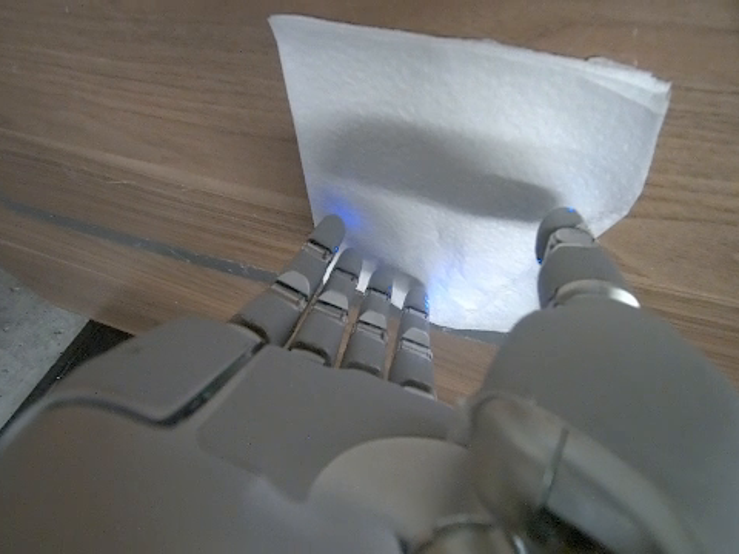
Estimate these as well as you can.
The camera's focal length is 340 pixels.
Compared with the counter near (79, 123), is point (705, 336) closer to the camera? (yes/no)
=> Yes
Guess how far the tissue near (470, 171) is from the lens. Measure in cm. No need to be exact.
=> 15
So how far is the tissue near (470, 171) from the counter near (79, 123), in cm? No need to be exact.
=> 24
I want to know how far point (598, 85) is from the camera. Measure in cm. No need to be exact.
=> 11
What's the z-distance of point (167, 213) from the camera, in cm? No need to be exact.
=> 26
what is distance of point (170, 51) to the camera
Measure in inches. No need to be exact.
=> 7
